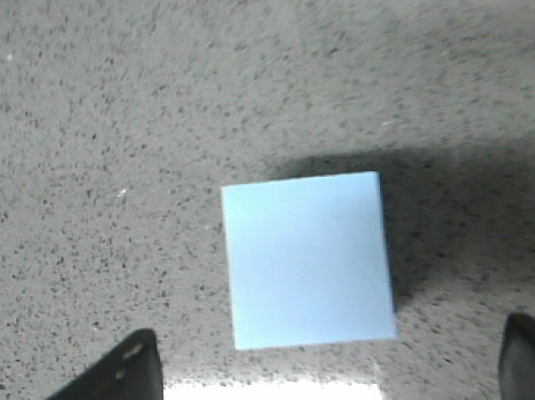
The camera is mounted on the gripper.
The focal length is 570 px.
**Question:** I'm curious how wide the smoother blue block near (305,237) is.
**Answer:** 5.9 cm

